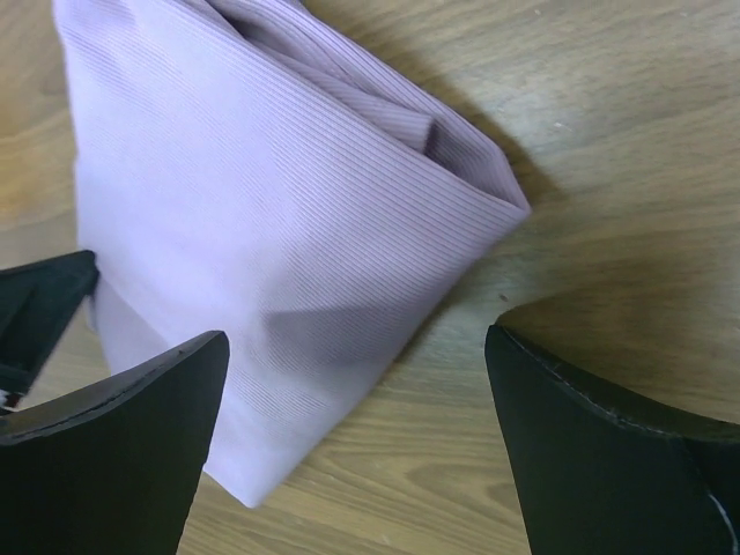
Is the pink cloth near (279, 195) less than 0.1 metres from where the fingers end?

Yes.

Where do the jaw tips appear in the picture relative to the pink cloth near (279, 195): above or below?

Below.

